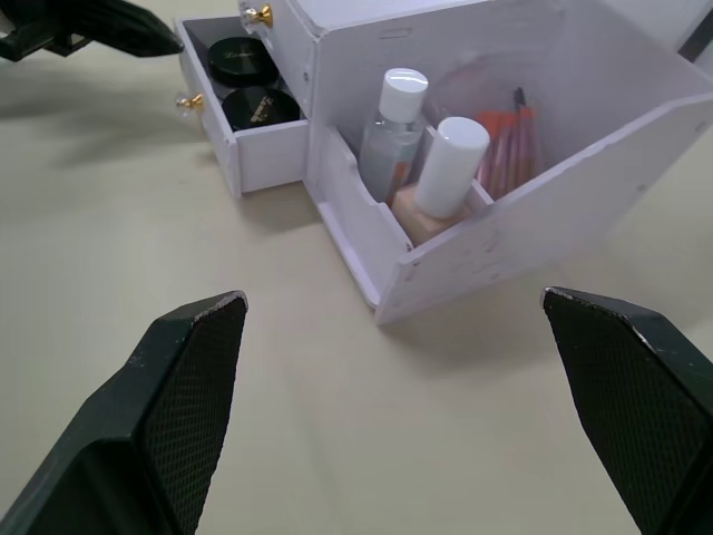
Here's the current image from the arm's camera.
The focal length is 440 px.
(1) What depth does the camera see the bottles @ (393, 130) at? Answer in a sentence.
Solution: I'd say 9.1 inches.
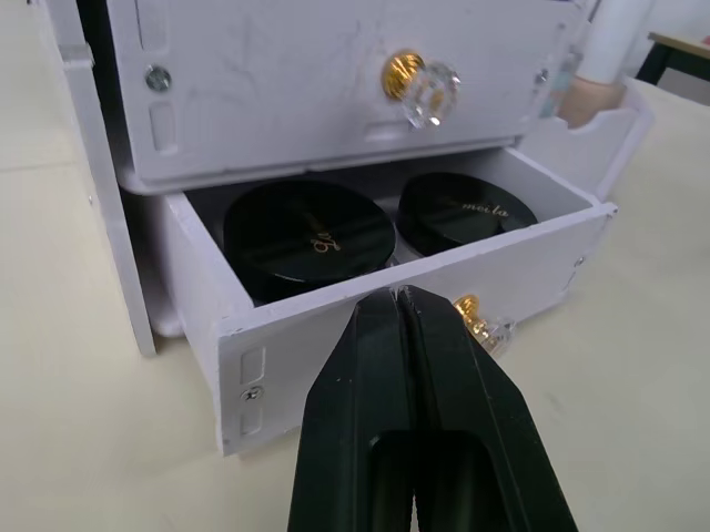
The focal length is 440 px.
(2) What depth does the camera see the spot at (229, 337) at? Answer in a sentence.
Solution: I'd say 3.3 inches.
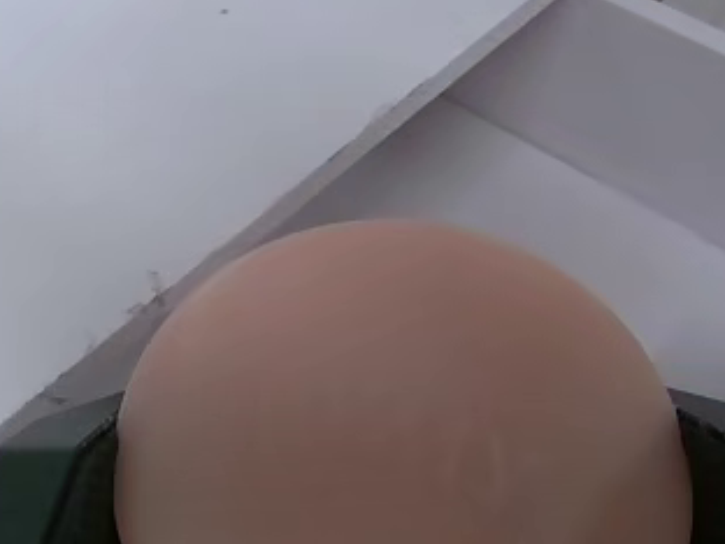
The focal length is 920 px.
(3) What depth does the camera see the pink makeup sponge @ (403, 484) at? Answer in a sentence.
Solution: I'd say 3.0 inches.
